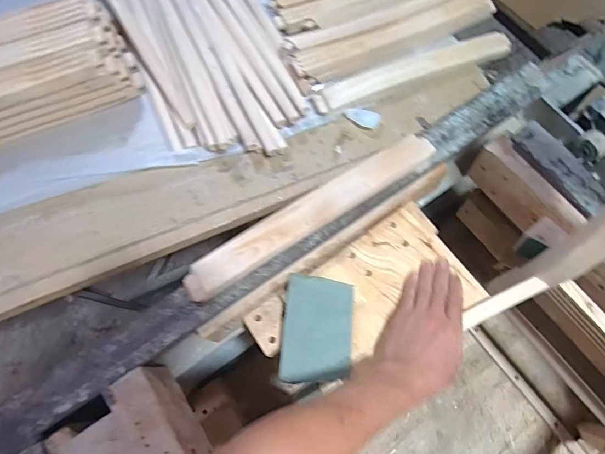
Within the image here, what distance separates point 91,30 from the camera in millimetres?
640

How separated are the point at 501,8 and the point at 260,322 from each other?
1931 millimetres

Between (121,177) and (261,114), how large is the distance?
25.1 centimetres

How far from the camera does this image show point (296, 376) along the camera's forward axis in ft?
1.70

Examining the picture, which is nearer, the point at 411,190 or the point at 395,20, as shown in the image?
the point at 411,190

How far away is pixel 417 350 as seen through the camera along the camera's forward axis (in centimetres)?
45.6

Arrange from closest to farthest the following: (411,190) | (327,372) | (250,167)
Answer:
(327,372), (411,190), (250,167)

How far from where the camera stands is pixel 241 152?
0.67 meters

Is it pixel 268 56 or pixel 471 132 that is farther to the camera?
pixel 268 56

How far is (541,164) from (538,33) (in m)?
1.58

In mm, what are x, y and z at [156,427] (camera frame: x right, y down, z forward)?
(-167, 233, 469)

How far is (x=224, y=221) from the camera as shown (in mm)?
639

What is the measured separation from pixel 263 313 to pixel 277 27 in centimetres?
53.9

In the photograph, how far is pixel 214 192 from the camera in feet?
2.12

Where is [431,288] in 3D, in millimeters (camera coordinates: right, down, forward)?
(180, 85, 524)

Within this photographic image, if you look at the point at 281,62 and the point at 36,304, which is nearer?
the point at 36,304

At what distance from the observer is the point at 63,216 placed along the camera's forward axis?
64.8 centimetres

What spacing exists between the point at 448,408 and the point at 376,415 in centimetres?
56.2

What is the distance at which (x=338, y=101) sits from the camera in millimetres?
669

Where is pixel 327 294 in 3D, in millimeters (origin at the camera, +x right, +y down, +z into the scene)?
(36, 94, 541)

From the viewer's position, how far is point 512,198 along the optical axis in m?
0.60

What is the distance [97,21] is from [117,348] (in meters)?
0.52

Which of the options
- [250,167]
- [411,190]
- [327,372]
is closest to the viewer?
[327,372]
